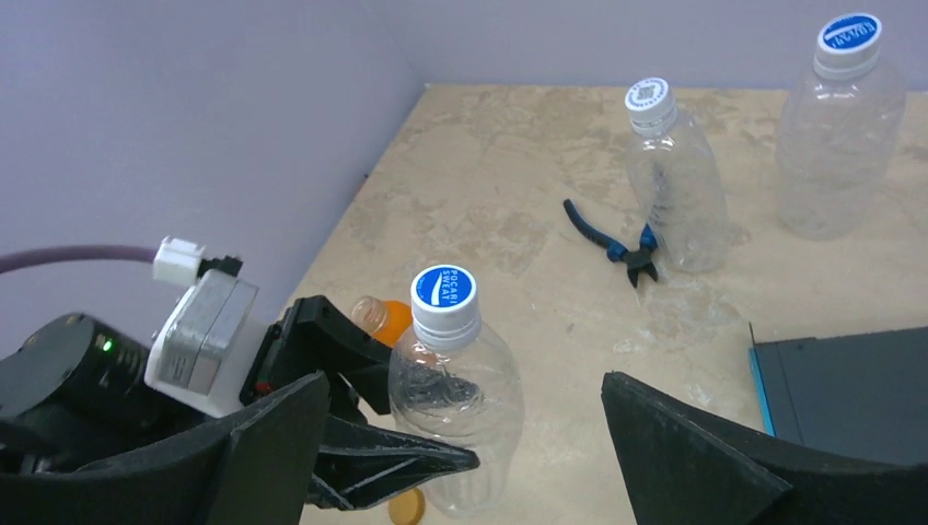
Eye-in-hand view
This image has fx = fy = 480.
Query: Can you tell me whether the capped bottle at (460,416) is more than 10 inches from the gripper's fingertips in a straight line?
A. No
B. Yes
Result: A. No
Query: Does the gripper's current heading miss the blue-and-white cap at (445,301) by a distance exceeding 0.5 inches?
A. No
B. Yes
Result: B. Yes
Query: Does the squat orange bottle at (387,319) fall outside a 10 inches radius around the gripper's fingertips?
A. Yes
B. No
Result: A. Yes
Query: To reach where the blue-and-white cap at (445,301) sits, must the squat orange bottle at (387,319) move closer to the camera or farther from the camera?
A. farther
B. closer
Result: B. closer
